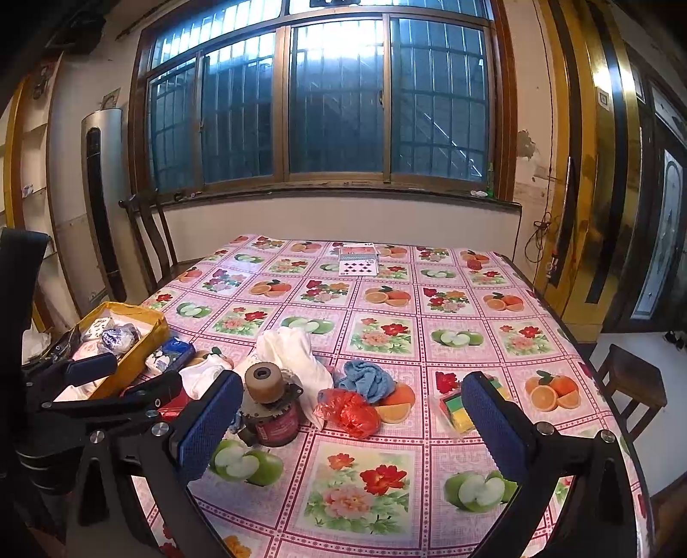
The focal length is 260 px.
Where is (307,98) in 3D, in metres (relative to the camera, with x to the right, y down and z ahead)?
(-0.266, -1.222, 1.291)

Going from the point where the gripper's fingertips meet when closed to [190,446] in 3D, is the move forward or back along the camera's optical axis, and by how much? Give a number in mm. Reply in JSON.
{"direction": "back", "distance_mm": 67}

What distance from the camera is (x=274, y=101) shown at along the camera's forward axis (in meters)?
1.246

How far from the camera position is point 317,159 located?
1458mm

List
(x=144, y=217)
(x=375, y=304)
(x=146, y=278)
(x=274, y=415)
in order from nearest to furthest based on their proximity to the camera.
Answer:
(x=274, y=415) → (x=375, y=304) → (x=144, y=217) → (x=146, y=278)

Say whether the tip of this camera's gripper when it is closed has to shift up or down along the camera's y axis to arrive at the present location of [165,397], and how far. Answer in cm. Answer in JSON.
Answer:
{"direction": "down", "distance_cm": 2.5}

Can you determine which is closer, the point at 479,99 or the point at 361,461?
the point at 361,461

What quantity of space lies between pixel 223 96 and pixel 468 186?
5.834 feet

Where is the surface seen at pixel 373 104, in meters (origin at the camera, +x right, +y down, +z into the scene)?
(0.138, -1.135, 1.268)

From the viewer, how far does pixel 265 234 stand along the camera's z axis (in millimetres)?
1521

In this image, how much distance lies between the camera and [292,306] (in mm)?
483

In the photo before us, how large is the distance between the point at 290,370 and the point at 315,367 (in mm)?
29

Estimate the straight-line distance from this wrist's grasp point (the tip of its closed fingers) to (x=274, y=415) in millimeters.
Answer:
132

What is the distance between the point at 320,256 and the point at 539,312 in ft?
1.828

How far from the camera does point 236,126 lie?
1.439m

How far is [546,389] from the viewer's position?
0.884 feet

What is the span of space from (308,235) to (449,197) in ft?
2.697

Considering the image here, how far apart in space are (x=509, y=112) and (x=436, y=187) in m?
0.652

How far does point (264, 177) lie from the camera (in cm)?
147.8

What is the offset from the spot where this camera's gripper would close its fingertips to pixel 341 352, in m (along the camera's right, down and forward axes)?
(-0.015, 0.045, 0.244)

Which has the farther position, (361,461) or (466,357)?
(466,357)

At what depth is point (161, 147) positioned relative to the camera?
1.522 m

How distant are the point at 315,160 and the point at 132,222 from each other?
43.75 inches

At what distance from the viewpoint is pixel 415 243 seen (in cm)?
141.9

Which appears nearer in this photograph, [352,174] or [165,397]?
[165,397]

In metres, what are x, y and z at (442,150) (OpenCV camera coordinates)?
(0.559, -0.879, 1.359)

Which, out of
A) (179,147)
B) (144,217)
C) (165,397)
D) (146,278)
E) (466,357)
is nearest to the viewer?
(165,397)
